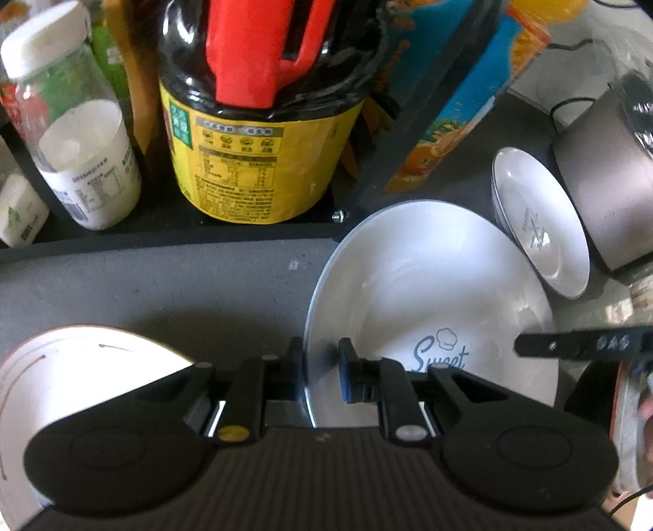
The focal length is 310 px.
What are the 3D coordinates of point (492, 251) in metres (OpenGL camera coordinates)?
(0.127, 0.017, -0.202)

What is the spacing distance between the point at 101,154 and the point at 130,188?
3.9cm

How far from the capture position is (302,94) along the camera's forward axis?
0.322 ft

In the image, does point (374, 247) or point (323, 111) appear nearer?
point (323, 111)

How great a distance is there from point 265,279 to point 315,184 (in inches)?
2.70

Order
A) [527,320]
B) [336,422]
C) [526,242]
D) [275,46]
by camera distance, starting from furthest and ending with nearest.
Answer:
[526,242] > [527,320] > [336,422] > [275,46]

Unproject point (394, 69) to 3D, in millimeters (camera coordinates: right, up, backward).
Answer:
(41, 117, -142)

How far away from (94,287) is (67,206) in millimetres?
56

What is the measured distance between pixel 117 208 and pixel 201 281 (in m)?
0.07

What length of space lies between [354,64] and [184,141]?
0.257 feet

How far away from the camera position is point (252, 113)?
9.6 centimetres

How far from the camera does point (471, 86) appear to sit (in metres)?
0.13

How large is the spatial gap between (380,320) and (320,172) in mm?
98

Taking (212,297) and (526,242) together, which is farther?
(526,242)

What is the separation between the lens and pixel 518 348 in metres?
0.19

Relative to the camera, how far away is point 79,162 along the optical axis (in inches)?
4.23

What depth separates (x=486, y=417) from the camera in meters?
0.06

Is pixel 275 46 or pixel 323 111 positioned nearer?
pixel 275 46

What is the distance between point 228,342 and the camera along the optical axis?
0.17m

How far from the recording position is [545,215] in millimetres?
295

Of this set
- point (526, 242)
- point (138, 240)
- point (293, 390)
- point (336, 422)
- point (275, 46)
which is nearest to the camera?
point (275, 46)

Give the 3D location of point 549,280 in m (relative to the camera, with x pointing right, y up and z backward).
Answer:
(0.241, -0.007, -0.258)

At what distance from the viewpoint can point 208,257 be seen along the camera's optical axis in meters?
0.18
